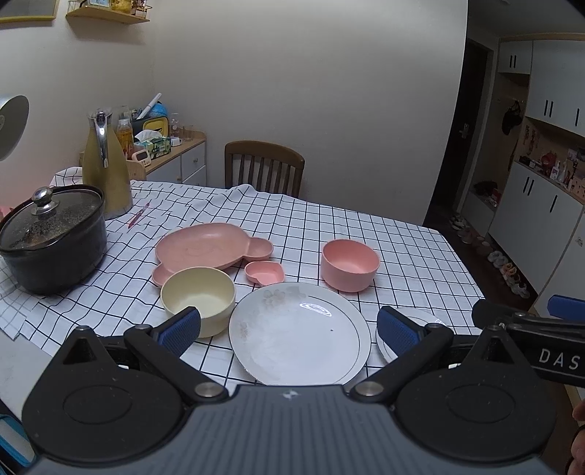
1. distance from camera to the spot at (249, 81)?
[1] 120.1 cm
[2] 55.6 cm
[1]
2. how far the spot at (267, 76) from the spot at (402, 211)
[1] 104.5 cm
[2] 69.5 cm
[1]
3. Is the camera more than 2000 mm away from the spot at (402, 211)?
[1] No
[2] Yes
[1]
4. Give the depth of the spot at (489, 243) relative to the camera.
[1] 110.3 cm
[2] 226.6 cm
[2]
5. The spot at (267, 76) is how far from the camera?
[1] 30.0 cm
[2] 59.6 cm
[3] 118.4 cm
[3]
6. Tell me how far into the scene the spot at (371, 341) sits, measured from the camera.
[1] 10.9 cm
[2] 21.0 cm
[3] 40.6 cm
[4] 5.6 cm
[3]
